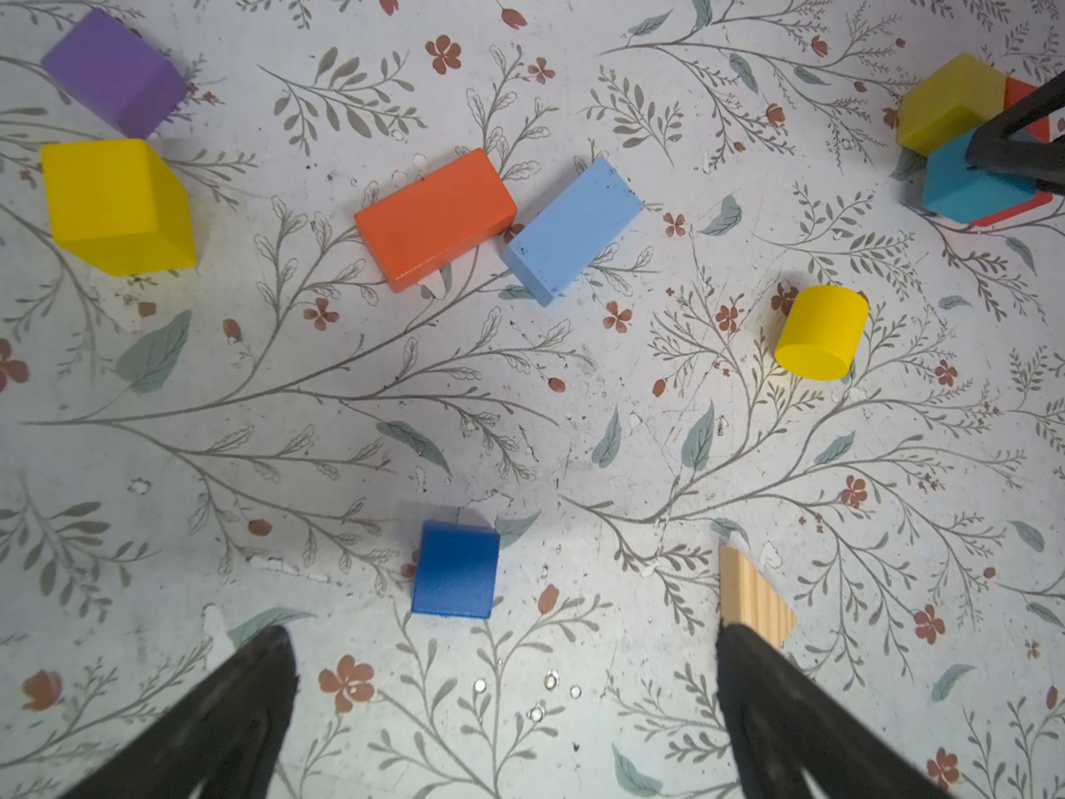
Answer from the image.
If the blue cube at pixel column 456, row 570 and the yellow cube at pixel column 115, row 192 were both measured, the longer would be the yellow cube.
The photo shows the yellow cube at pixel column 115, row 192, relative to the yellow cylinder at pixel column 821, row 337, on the left.
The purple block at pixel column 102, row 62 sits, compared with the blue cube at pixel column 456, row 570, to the left in the photo.
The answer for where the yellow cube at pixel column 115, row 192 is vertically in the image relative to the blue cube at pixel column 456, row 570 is up.
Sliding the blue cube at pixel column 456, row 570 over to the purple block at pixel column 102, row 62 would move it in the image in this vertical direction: up.
